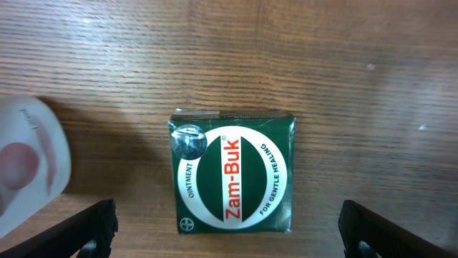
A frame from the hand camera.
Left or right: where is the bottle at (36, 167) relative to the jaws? From what I can see, left.
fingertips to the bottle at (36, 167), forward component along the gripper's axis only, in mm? Still 22 millimetres.
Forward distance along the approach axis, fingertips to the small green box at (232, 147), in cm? The small green box at (232, 147) is 2.8 centimetres ahead.
